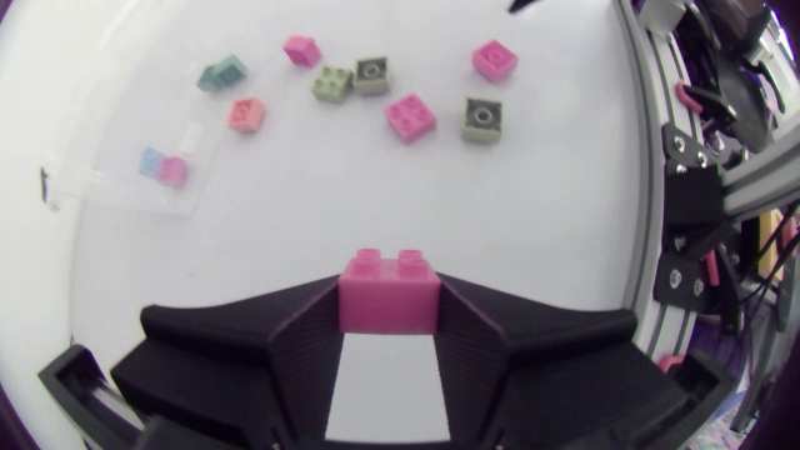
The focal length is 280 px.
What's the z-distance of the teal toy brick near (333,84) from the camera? 9.6 inches from the camera.
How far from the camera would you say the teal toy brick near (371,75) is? Estimated at 9.3 inches.
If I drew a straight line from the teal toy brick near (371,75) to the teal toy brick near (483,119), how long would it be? ~4.2 inches
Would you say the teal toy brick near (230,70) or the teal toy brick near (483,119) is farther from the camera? The teal toy brick near (230,70) is the more distant one.
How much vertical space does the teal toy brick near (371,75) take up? I'd say 0.9 inches.
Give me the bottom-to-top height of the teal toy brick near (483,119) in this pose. It stands 0.9 inches high.
